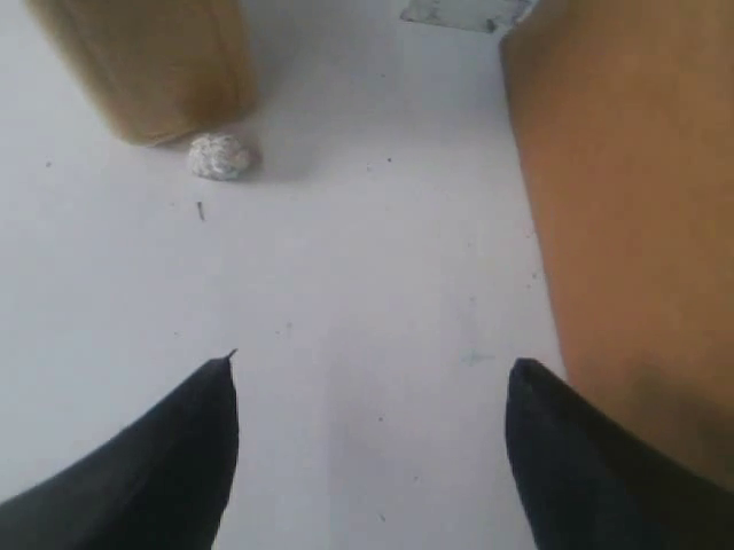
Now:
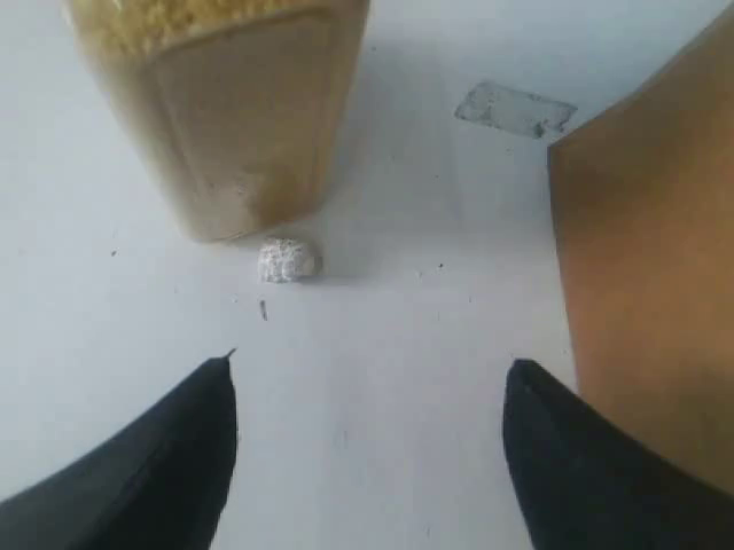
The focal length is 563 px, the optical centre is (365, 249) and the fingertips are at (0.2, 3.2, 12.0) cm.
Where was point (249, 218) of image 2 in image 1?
[180, 118]
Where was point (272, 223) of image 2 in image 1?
[205, 119]
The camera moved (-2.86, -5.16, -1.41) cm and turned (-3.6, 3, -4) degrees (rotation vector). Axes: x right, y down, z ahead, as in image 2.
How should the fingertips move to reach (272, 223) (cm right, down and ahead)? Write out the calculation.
Match in image 1: (205, 119)
Lens distortion: small
Corrected for the turn = (205, 119) rotated by (3.6, -3, 4) degrees = (181, 66)
Parallax in y = 66 - 223 = -157 px
Pixels from centre = 66 - 249 = -183 px
Depth = (focal length * move down - pixels from centre * move ahead) / parallax = (563 * (-5.16) - (-183) * (-1.41)) / (-157) = (-2905.08 - 258.03) / (-157) = -3163.11 / (-157) = 20.1 cm
Right of the camera = (x - centre x) * depth / focal length = (272 - 365) * 20.1 / 563 = -3.3 cm
Down from the camera = (y - centre y) * depth / focal length = (223 - 249) * 20.1 / 563 = -0.9 cm
From the fingertips = (right, down, depth) - fingertips = (-3.3, -0.9, 20.1) - (0.2, 3.2, 12.0) = (-3.5, -4.1, 8.1) cm
Would the fingertips close on that exact spot? no
